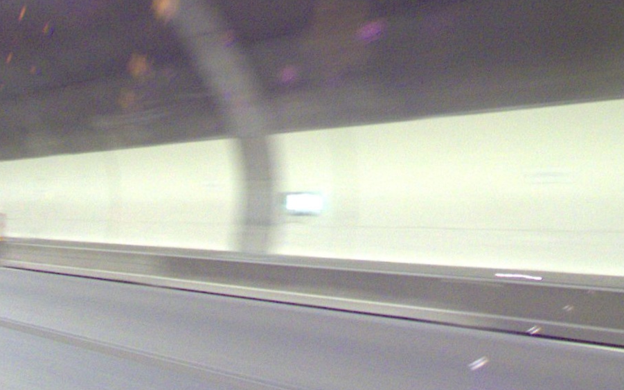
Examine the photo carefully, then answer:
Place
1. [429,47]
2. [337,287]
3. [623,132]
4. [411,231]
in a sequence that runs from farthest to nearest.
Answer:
[411,231] → [429,47] → [623,132] → [337,287]

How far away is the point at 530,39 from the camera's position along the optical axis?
1209 centimetres

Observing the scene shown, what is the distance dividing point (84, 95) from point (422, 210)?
40.2 ft

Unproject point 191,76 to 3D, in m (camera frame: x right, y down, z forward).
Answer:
(-3.15, -3.02, 18.17)

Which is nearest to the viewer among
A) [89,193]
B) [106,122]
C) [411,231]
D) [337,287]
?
[337,287]

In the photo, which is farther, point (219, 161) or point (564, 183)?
point (219, 161)

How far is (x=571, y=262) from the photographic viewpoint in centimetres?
1218

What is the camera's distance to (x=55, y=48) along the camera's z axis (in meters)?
20.6

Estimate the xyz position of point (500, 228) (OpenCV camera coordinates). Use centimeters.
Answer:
(365, 64, 1326)

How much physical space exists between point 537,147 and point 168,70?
10.2m

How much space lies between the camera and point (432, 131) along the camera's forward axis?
46.8 ft

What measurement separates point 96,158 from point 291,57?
10303 mm

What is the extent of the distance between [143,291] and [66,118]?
14065 mm

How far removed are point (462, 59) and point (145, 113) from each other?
10.6 m

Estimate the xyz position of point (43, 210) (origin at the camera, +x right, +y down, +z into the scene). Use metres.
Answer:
(-9.98, 0.55, 26.06)

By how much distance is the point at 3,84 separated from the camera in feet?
79.4

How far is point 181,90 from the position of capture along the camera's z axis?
61.8 feet

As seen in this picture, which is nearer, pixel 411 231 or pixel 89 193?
pixel 411 231

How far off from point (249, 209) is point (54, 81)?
335 inches

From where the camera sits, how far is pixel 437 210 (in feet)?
47.0

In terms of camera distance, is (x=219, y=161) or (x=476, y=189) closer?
(x=476, y=189)

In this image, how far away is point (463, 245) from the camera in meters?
13.7

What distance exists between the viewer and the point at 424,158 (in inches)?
572
